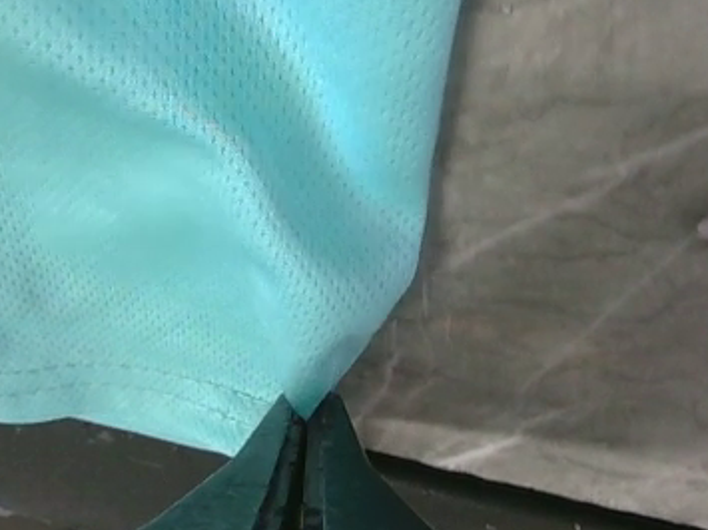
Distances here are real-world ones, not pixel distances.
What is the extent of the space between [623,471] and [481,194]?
6.7 centimetres

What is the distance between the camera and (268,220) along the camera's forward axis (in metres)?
0.116

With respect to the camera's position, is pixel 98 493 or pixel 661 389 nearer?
pixel 661 389

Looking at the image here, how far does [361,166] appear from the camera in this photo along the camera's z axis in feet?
0.358

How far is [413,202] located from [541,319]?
0.098 ft

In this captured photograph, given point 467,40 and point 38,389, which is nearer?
point 467,40

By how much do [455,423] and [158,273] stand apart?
6.1 centimetres

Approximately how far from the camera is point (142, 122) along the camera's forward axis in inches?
4.41

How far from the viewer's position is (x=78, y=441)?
18.7cm

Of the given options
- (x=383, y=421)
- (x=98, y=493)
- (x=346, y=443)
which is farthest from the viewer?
(x=98, y=493)

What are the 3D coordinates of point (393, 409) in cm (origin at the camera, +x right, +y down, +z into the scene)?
(0.8, 2.8, 14.9)

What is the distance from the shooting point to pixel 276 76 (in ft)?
0.341

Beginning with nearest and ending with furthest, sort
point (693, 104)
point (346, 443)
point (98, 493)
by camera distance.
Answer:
1. point (693, 104)
2. point (346, 443)
3. point (98, 493)

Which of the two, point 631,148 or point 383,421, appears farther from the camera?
point 383,421

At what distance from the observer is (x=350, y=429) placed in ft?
0.400

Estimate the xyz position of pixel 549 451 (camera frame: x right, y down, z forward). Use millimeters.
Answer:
(36, 35, 144)

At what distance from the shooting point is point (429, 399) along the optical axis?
14.4 centimetres

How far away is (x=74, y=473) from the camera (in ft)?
0.655

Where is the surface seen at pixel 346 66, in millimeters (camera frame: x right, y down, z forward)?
(-1, -25, 99)

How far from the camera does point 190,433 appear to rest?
0.518ft

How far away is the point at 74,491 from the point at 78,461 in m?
0.016
